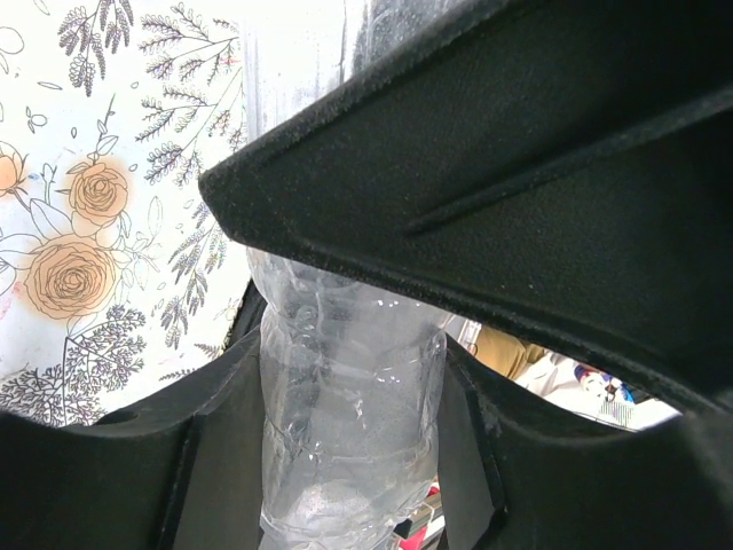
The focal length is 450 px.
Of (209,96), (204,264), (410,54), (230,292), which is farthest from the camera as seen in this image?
(230,292)

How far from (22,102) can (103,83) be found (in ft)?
0.110

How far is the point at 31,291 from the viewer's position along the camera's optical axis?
0.635 feet

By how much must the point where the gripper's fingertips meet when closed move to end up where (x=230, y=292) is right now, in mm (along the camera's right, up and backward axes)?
(-81, 9, -141)

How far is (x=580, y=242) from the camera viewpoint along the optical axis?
65 mm

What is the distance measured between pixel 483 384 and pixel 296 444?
0.053 metres

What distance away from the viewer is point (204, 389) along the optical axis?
0.088 m

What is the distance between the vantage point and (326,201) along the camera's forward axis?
7.0 cm

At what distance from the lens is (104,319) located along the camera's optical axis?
225 mm

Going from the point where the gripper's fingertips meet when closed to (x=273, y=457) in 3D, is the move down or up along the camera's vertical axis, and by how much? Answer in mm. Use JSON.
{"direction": "down", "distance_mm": 29}

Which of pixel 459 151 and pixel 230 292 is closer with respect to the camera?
pixel 459 151

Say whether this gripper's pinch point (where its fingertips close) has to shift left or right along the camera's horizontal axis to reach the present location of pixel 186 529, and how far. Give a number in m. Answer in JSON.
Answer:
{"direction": "left", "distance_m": 0.025}

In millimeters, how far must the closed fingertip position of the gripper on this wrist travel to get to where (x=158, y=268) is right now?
143

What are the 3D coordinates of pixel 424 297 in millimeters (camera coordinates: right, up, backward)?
(11, -3, -72)

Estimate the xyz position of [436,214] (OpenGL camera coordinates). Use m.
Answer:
(0.012, 0.010, -0.067)

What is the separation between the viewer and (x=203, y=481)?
0.225 feet

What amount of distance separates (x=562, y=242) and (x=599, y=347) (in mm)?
16

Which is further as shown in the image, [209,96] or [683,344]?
[209,96]

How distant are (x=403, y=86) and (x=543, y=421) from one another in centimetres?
5.5

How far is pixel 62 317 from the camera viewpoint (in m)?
0.207

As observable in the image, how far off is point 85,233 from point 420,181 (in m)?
0.194

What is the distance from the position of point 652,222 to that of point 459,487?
0.060 metres

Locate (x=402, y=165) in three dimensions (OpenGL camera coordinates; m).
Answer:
(0.007, 0.017, -0.066)

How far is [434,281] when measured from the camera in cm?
7.1

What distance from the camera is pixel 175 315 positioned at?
26.0 centimetres

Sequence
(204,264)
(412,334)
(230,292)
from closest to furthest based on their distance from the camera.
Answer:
(412,334)
(204,264)
(230,292)

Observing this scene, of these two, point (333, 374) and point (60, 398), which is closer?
point (333, 374)
